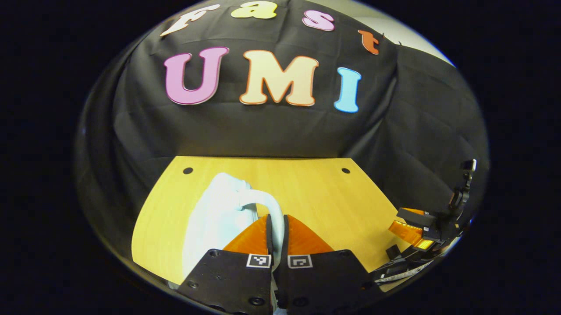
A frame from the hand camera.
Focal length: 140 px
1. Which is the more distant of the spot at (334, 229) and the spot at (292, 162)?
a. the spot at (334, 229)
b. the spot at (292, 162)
b
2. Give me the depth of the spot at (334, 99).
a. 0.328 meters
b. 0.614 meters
b
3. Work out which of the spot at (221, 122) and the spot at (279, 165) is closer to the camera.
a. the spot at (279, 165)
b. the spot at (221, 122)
b
